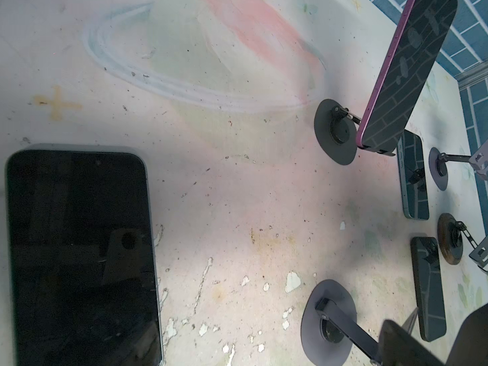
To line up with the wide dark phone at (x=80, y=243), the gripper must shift left.
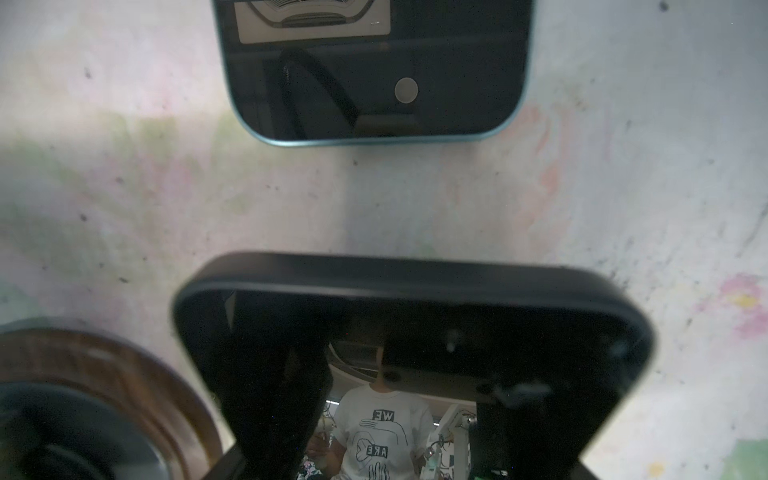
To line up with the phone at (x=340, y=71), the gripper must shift left.
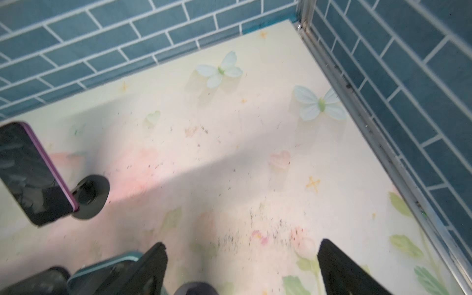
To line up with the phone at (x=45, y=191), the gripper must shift left.
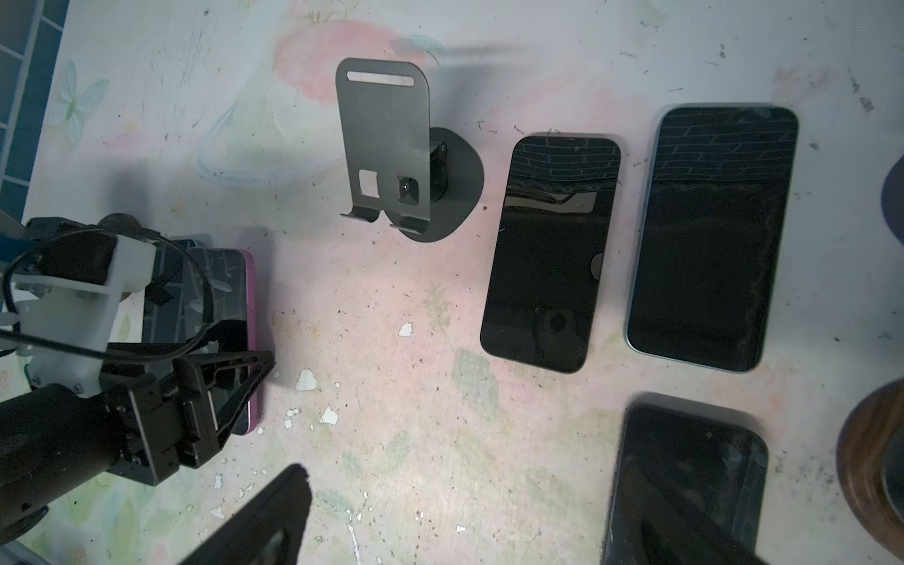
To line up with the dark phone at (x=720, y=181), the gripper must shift right.
